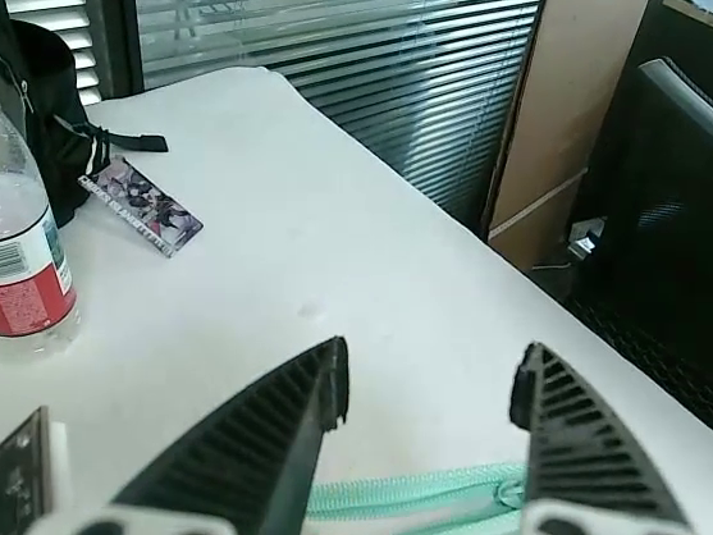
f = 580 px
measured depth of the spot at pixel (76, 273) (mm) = 484
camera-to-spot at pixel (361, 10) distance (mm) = 844
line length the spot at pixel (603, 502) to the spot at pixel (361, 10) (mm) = 866
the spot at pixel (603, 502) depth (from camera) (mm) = 83
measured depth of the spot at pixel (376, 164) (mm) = 648
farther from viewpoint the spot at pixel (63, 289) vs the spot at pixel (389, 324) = spot at pixel (389, 324)
